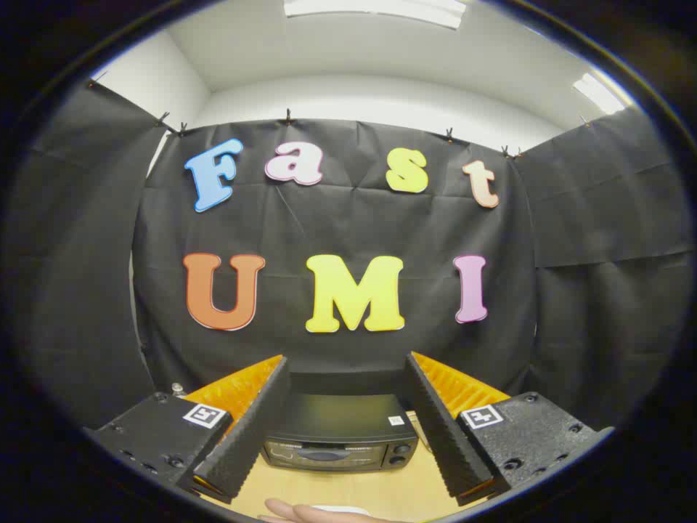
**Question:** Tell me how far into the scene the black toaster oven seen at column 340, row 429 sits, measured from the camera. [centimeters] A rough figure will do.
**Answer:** Estimated at 38 cm.

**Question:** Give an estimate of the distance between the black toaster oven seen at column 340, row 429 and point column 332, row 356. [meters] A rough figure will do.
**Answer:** ~0.35 m

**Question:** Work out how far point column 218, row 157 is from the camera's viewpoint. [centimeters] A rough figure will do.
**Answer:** I'd say 84 cm.

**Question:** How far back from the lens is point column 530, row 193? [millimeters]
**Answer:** Somewhere near 931 mm.

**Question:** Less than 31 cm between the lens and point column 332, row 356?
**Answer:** No

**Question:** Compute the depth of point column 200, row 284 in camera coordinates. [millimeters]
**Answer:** 726 mm or so.

